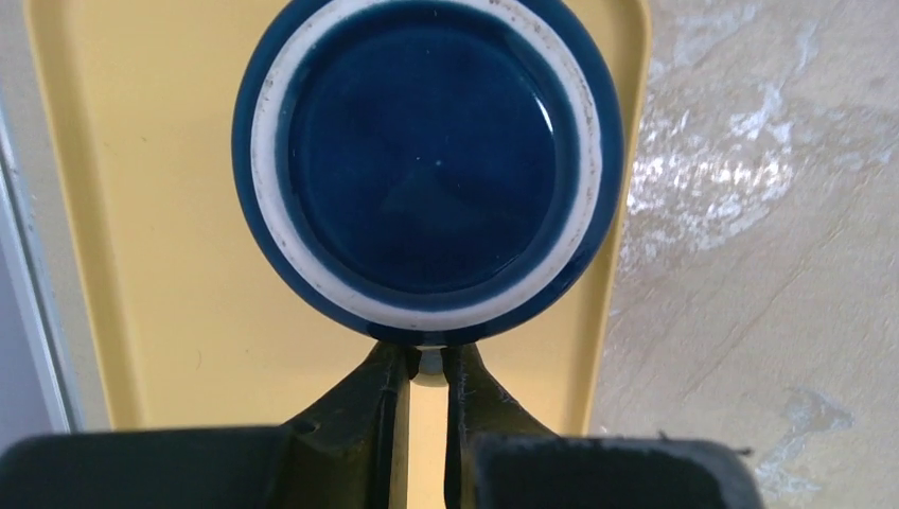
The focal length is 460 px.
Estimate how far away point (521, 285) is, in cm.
9.3
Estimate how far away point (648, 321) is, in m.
0.191
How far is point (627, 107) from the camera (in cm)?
16.4
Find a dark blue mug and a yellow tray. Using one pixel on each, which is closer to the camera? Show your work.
Dark blue mug: at (428, 138), depth ≈ 9.1 cm
Yellow tray: at (219, 354), depth ≈ 21.0 cm
Compare the depths: 9.1 < 21.0
Answer: dark blue mug
